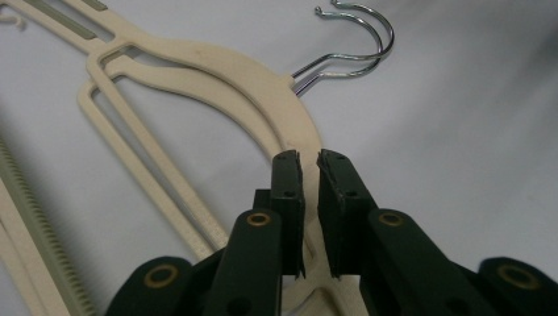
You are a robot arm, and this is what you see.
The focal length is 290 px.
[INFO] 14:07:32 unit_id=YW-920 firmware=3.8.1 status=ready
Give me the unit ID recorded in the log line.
YW-920

How far apart, point to point, are the surface at (441, 96) and the hooks at (379, 55)? (in inches)
1.6 inches

From the camera's point of view, which is nearer: the surface at (420, 199) or the surface at (441, 96)?
The surface at (420, 199), I think.

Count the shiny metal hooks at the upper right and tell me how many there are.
Two

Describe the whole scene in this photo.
Cream plastic clothes hangers lie on a pale, plain surface, some overlapping, with shiny metal hooks at the upper right. Part of another cream item with a ridged grey-green strip shows at the left edge. The dark jaws of a gripper reach in from the bottom.

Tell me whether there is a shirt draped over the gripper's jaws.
No, there is no shirt on the gripper's jaws.

